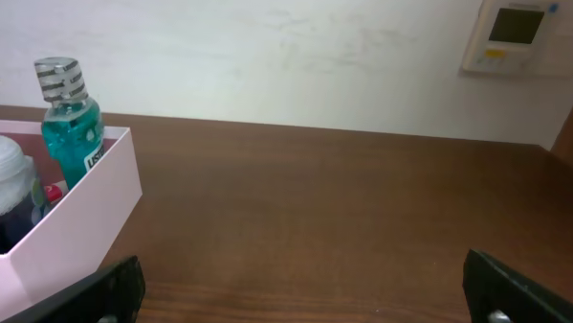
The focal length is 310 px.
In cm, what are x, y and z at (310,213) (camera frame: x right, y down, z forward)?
(3.0, 6.5, 39.3)

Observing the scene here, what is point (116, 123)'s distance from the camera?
0.577 m

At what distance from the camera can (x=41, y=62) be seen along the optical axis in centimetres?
25.3

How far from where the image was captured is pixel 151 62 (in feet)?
1.863

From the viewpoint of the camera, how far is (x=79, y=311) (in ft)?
0.227

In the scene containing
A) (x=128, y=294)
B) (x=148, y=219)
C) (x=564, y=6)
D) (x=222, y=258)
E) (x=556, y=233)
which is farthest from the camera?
(x=564, y=6)

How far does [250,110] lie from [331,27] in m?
0.216

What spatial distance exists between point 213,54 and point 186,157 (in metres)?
0.202

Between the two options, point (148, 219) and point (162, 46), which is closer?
point (148, 219)

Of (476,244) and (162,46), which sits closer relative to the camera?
(476,244)

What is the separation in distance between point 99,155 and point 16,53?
17.35 inches

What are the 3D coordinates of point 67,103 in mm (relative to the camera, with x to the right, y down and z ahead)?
(-189, -50, 269)

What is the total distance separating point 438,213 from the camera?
415mm

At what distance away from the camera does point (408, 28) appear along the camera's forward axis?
53.7 centimetres

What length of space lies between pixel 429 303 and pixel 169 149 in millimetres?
418

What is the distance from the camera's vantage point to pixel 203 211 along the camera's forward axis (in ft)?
1.243

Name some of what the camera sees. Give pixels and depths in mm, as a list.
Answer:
- container (79,207): 258 mm
- mouthwash bottle (69,121): 267 mm
- wall thermostat (517,34): 532 mm

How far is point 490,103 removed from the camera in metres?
0.607
